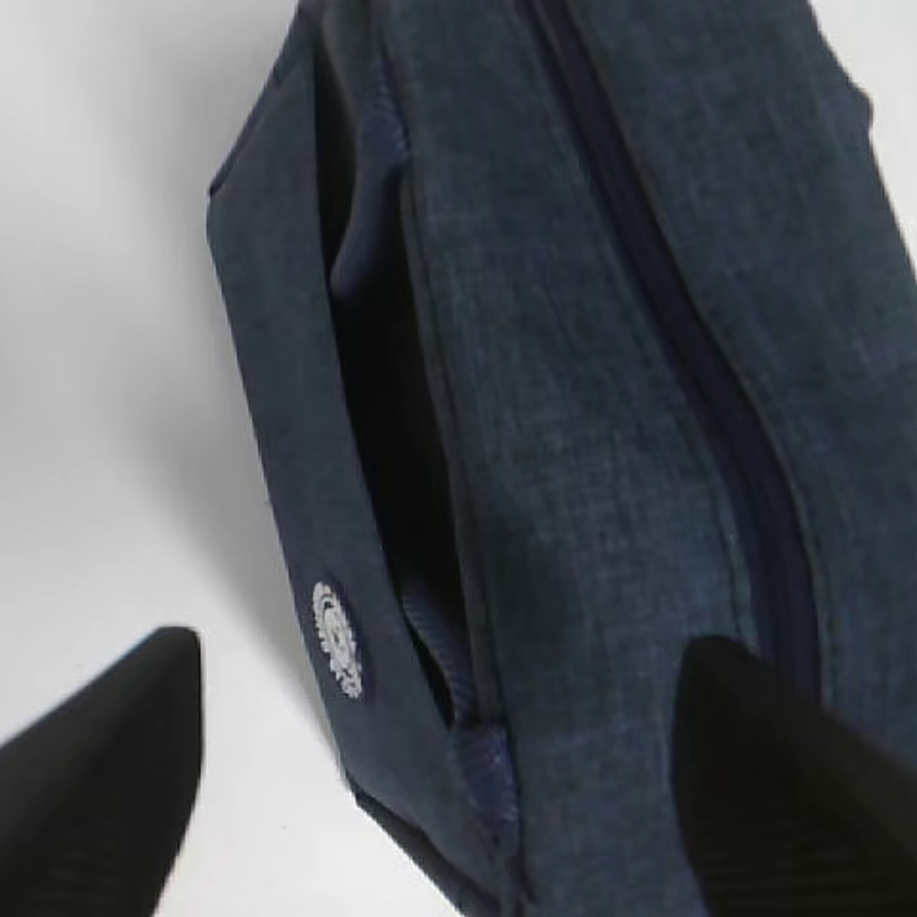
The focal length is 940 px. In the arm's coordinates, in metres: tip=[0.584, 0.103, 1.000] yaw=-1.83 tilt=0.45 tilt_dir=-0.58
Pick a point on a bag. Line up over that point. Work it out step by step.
Bag: pixel (616, 362)
Spot straight below the gripper: (398, 640)
Error right in the picture ≈ 0.027 m
Error up in the picture ≈ 0.046 m
Picture right, in the arm's axes = (cos(yaw), sin(yaw)) = (cos(-1.83), sin(-1.83)) = (-0.256, -0.967)
Picture up, in the arm's axes = (-sin(yaw), cos(yaw)) = (0.967, -0.256)
Move = error right · picture right + error up · picture up = 0.027 · (-0.256, -0.967) + 0.046 · (0.967, -0.256) = (0.038, -0.038) m
Target = tip + move = (0.584, 0.103) + (0.038, -0.038) = (0.622, 0.065) m
Length of the move = √(0.038² + (-0.038)²) = 0.054 m
Already lined up (within 0.02 m)? 0.054 ≥ 0.02, so no
